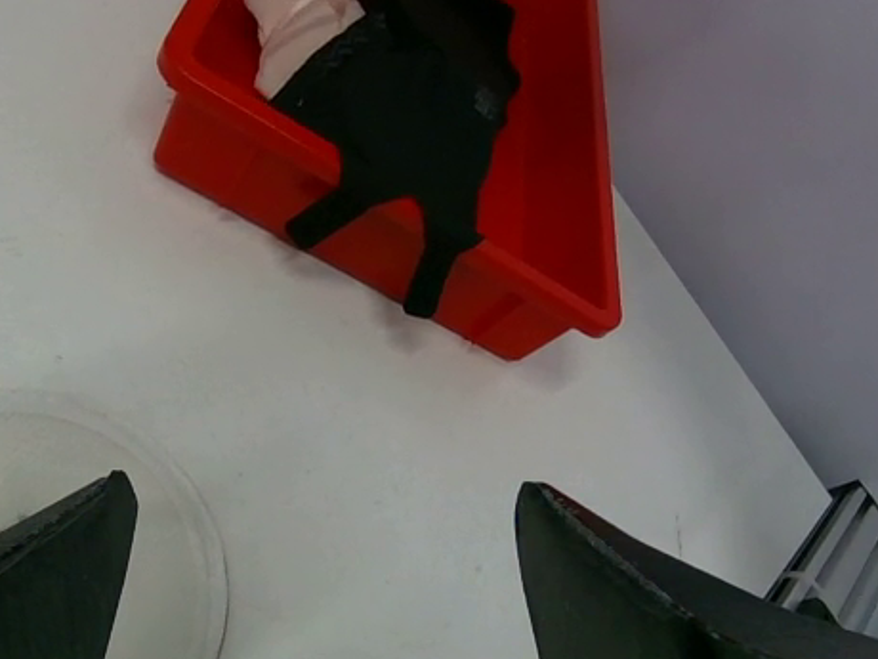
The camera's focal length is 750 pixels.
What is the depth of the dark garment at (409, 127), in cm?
49.4
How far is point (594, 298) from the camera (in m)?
0.456
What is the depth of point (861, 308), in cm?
62.3
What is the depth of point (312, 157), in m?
0.366
